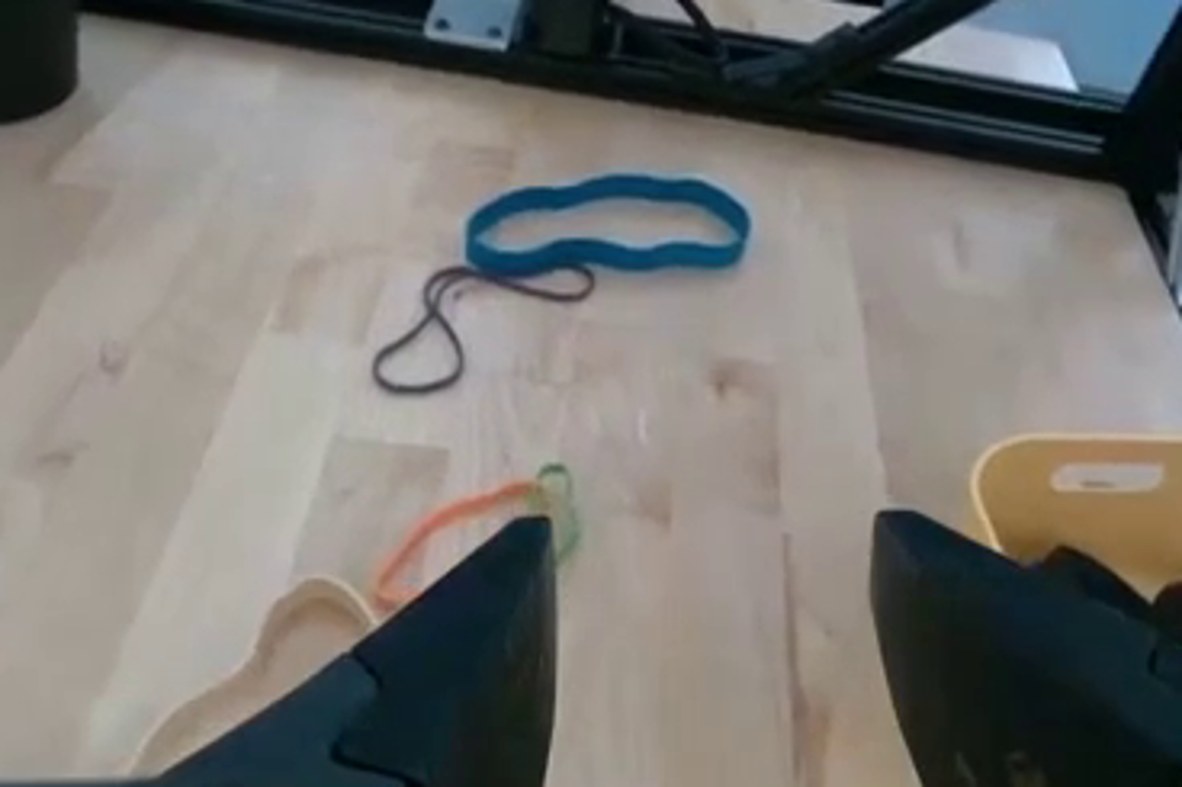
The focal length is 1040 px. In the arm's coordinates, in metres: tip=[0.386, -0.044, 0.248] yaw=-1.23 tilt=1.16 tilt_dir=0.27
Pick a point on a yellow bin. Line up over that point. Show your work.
Yellow bin: at (1177, 509)
Where the gripper would land: below the image
Offset right in the image ≈ 0.242 m
Offset up in the image ≈ 0.185 m
Image right, in the arm's axes = (cos(yaw), sin(yaw)) = (cos(-1.23), sin(-1.23)) = (0.334, -0.942)
Image up, in the arm's axes = (-sin(yaw), cos(yaw)) = (0.942, 0.334)
Move = offset right · image right + offset up · image up = 0.242 · (0.334, -0.942) + 0.185 · (0.942, 0.334) = (0.255, -0.166) m
Goal = tip + move = (0.386, -0.044) + (0.255, -0.166) = (0.641, -0.210) m
Length of the move = √(0.255² + (-0.166)²) = 0.304 m
Lined up already (within 0.02 m)? 0.304 ≥ 0.02, so no
